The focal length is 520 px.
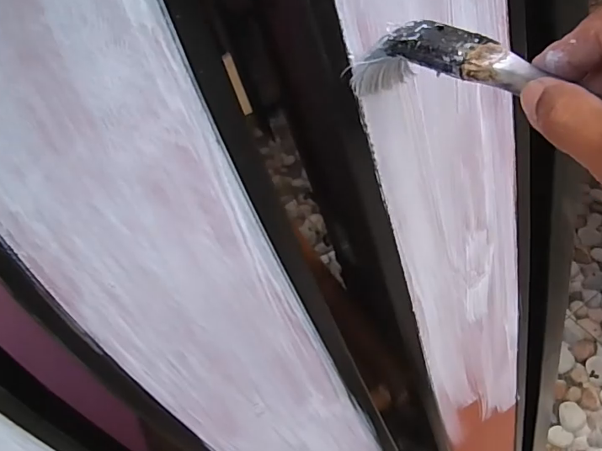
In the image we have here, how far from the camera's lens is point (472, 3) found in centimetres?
24.1

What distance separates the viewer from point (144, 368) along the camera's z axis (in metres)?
0.261

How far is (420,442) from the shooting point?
1.556 ft

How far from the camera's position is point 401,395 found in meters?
0.400

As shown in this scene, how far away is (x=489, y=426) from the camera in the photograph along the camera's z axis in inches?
21.06

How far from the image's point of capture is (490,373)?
1.511 feet

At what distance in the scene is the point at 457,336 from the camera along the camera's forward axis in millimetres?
397

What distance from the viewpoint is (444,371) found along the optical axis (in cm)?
41.6

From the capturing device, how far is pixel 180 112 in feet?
0.694
